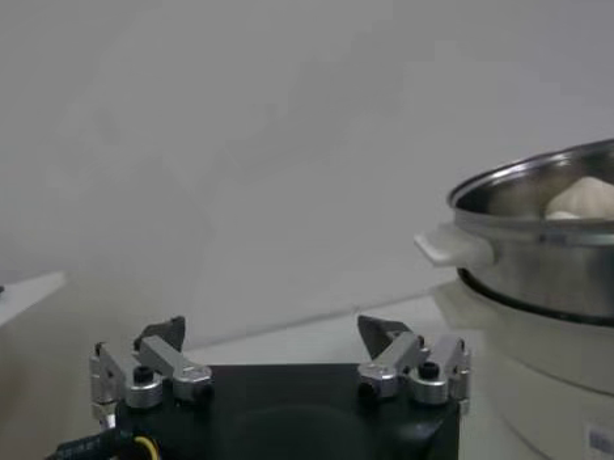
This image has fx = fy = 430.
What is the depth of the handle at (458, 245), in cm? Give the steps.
Physical size ≈ 6.3 cm
Edge pixels: (416, 245), (491, 245)
Size in pixels = 491 - 416 = 75 px
Distance = focal length × physical size / size in pixels = 430 × 6.3 / 75 = 36.1 cm
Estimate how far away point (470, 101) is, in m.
0.660
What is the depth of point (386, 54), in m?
0.657
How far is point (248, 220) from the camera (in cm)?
72.2
